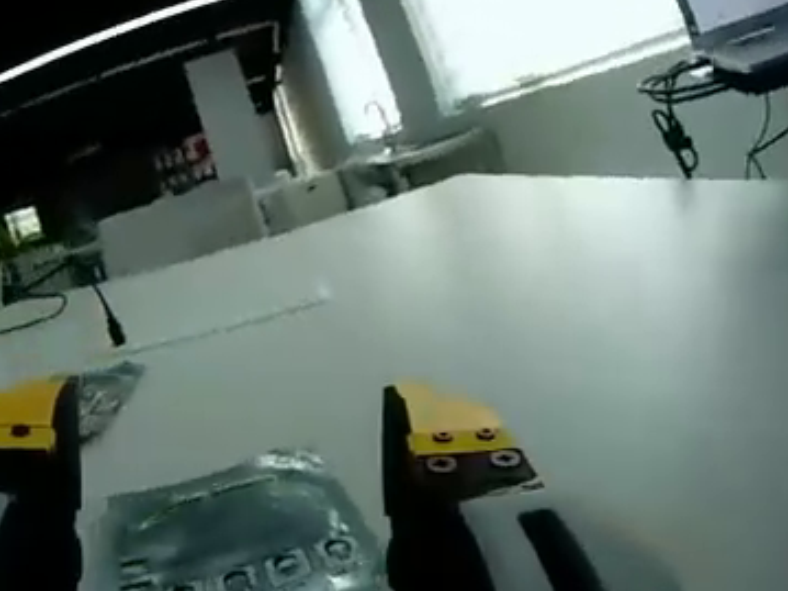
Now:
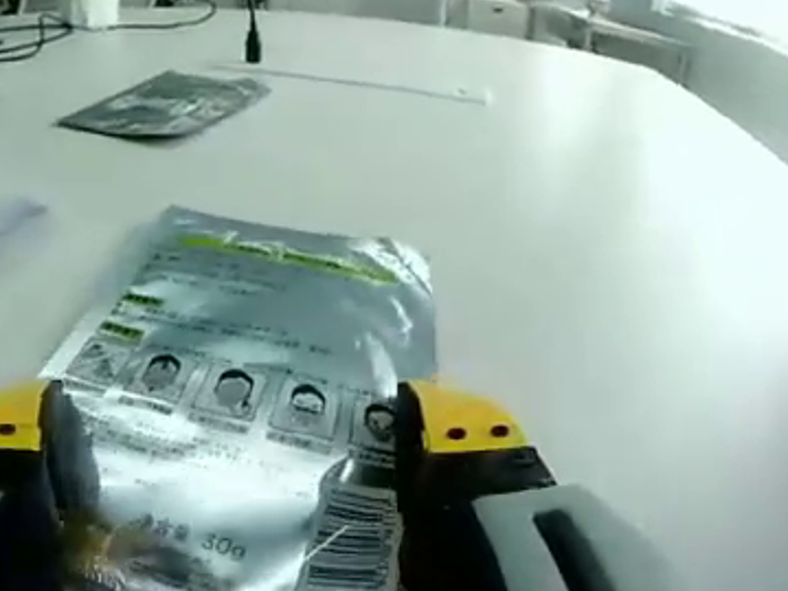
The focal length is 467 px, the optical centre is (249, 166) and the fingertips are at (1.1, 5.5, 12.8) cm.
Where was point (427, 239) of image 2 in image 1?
[310, 434]
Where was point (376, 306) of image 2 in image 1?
[293, 492]
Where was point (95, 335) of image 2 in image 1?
out of view
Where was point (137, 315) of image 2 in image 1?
[138, 572]
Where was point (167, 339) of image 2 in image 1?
[172, 577]
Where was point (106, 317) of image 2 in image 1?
[118, 584]
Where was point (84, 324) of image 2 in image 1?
out of view
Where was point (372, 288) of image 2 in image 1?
[283, 485]
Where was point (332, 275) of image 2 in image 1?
[252, 490]
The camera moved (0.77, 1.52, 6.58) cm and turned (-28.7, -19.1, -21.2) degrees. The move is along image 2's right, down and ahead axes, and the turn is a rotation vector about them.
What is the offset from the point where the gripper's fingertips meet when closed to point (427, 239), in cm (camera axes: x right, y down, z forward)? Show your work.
Match in image 1: (310, 434)
Lens distortion: too large to triangulate
Depth ~ 20.4 cm
Right of the camera ~ 8.2 cm
Down from the camera ~ 3.4 cm
Offset = (right, down, depth) - fingertips = (8.2, 3.4, 20.4) - (1.1, 5.5, 12.8) = (7.1, -2.1, 7.6) cm
Between the fingers? no
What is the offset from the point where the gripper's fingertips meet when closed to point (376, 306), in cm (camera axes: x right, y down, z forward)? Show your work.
Match in image 1: (293, 492)
Lens distortion: too large to triangulate
Depth ~ 15.4 cm
Right of the camera ~ 4.4 cm
Down from the camera ~ 4.9 cm
Offset = (right, down, depth) - fingertips = (4.4, 4.9, 15.4) - (1.1, 5.5, 12.8) = (3.3, -0.6, 2.6) cm
Between the fingers? no
